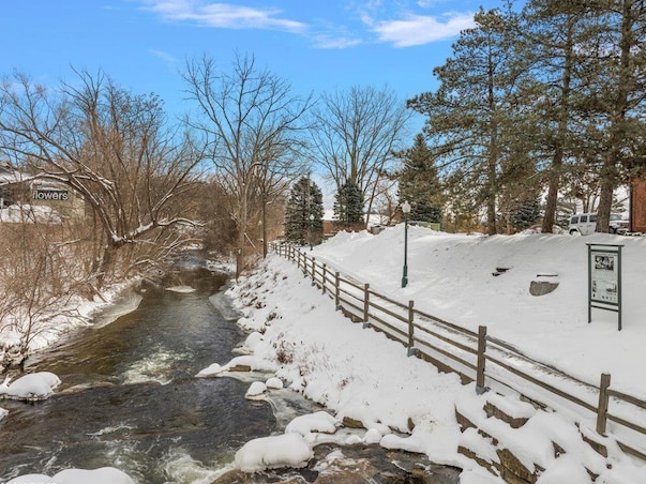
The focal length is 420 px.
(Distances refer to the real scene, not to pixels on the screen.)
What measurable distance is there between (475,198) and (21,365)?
1512 centimetres

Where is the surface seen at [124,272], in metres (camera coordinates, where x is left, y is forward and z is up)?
(11.08, 23.55, -1.70)

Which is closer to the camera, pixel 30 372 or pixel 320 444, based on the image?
pixel 320 444

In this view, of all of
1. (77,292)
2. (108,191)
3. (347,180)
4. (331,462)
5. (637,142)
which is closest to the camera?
(331,462)

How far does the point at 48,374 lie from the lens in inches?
379

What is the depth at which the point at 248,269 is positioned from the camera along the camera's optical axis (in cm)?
3186

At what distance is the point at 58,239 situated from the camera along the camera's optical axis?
1895cm

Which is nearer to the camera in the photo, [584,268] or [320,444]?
[320,444]

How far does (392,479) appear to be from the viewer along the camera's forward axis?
5.75 meters

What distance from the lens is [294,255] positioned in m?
25.5

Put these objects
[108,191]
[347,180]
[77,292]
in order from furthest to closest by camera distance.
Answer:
1. [347,180]
2. [108,191]
3. [77,292]

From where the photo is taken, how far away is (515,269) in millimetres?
14124

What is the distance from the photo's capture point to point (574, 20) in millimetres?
13289

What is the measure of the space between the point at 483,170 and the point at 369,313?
7888mm

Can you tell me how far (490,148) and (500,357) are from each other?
8491 millimetres

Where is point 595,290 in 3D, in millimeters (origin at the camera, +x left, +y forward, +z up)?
(-5982, 9162, -1069)

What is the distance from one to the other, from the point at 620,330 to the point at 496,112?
766cm

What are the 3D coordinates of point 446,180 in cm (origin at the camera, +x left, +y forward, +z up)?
(-508, 1718, 254)

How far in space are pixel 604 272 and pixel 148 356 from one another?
38.8ft

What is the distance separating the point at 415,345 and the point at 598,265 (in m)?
4.34

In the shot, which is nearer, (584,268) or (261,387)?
(261,387)

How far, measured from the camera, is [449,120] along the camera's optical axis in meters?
16.9

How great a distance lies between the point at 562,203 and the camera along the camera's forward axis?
137ft
